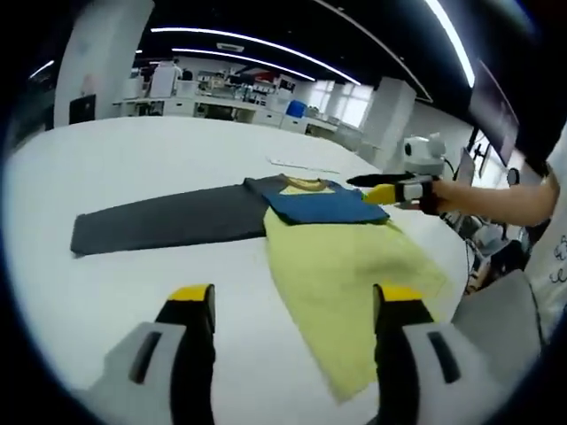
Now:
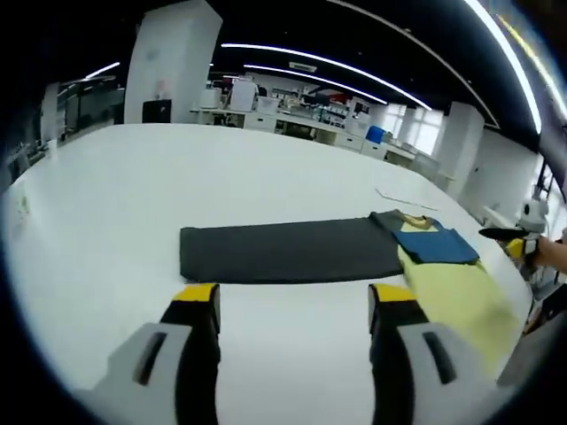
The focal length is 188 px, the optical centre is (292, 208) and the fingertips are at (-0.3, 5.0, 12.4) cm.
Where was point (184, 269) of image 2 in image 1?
[74, 246]
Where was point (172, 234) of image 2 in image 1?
[72, 221]
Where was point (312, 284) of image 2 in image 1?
[171, 248]
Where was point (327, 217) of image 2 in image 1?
[196, 188]
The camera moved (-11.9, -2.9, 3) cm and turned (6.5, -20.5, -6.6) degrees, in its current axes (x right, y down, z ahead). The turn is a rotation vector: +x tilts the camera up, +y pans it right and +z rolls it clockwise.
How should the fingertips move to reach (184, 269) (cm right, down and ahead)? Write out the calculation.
Match in image 1: (74, 246)
Lens distortion: too large to triangulate
Depth by eye: about 17.5 cm
Right of the camera: about -12.0 cm
Down from the camera: about 6.7 cm
Offset = (right, down, depth) - fingertips = (-12.0, 6.7, 17.5) - (-0.3, 5.0, 12.4) = (-11.7, 1.7, 5.1) cm
Would the fingertips close on that exact spot? no
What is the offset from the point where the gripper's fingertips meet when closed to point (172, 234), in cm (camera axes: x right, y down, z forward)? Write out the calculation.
Match in image 1: (72, 221)
Lens distortion: too large to triangulate
Depth by eye: about 21.6 cm
Right of the camera: about -16.3 cm
Down from the camera: about 3.5 cm
Offset = (right, down, depth) - fingertips = (-16.3, 3.5, 21.6) - (-0.3, 5.0, 12.4) = (-16.0, -1.5, 9.2) cm
Would the fingertips close on that exact spot? no
